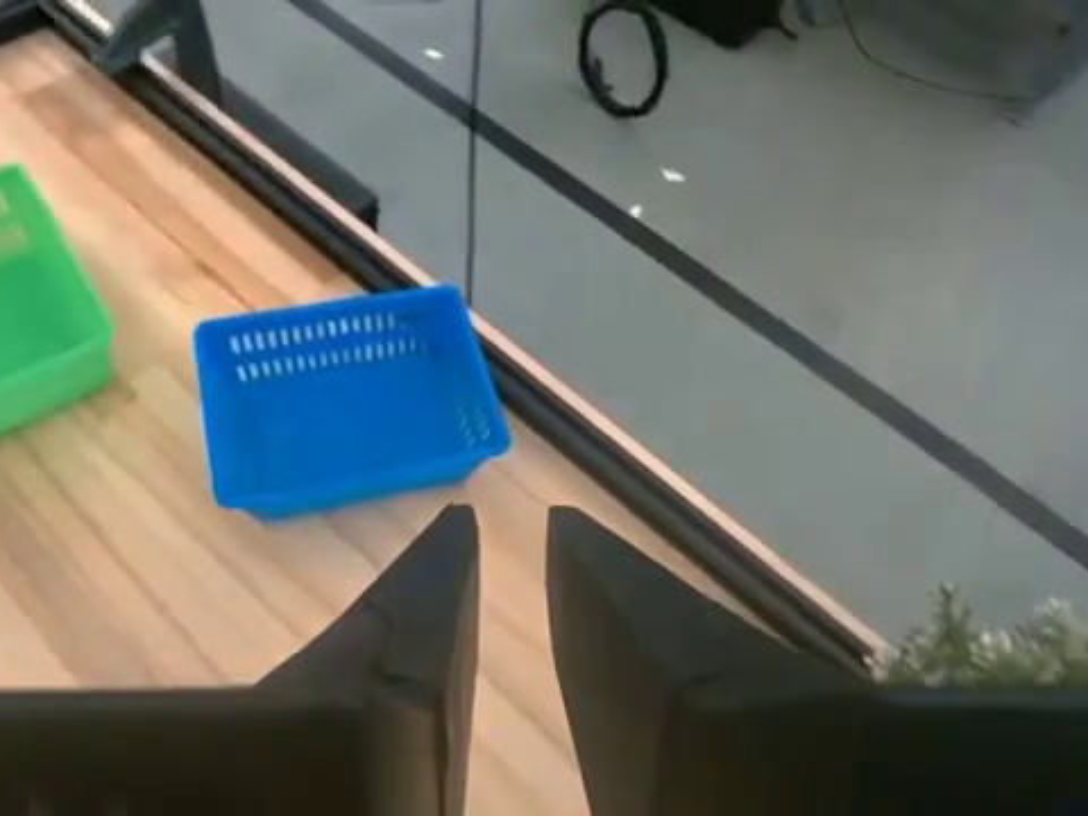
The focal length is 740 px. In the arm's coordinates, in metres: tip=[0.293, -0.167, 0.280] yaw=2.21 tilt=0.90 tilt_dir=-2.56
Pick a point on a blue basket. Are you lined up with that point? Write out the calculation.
Blue basket: at (350, 404)
Spot straight below the gripper: (420, 754)
Gap right in the image ≈ -0.047 m
Gap up in the image ≈ 0.195 m
Image right, in the arm's axes = (cos(yaw), sin(yaw)) = (cos(2.21), sin(2.21)) = (-0.597, 0.803)
Image up, in the arm's axes = (-sin(yaw), cos(yaw)) = (-0.803, -0.597)
Move = gap right × image right + gap up × image up = -0.047 × (-0.597, 0.803) + 0.195 × (-0.803, -0.597) = (-0.129, -0.154) m
New position = tip + move = (0.293, -0.167) + (-0.129, -0.154) = (0.164, -0.321) m
Length of the move = √((-0.129)² + (-0.154)²) = 0.201 m
Lined up (within 0.02 m)? 0.201 ≥ 0.02, so no
